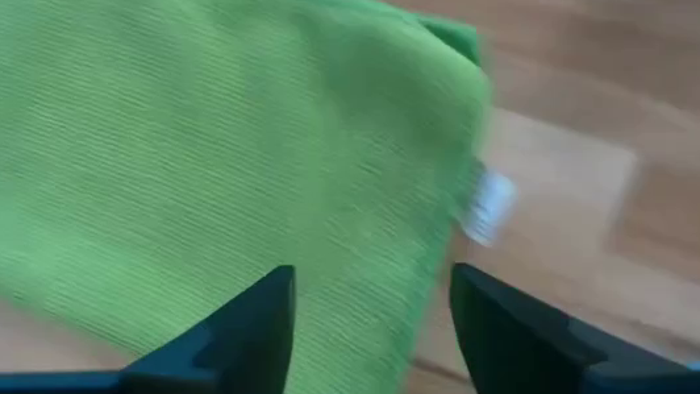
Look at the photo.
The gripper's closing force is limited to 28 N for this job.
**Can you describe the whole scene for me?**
A green ribbed cloth lies on a brown wood-look surface, with a small pale tag sticking out from its edge. Two dark gripper fingers reach in from the bottom of the view. The picture is somewhat blurry.

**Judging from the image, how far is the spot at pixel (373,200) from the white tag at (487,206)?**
0.038 meters

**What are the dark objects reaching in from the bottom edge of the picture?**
They are the two fingers of the gripper.

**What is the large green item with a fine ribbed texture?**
It is a piece of green fabric, like a folded cloth or towel.

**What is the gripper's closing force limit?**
28 N

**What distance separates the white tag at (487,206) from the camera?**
0.143 meters

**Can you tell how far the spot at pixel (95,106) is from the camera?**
0.168 meters

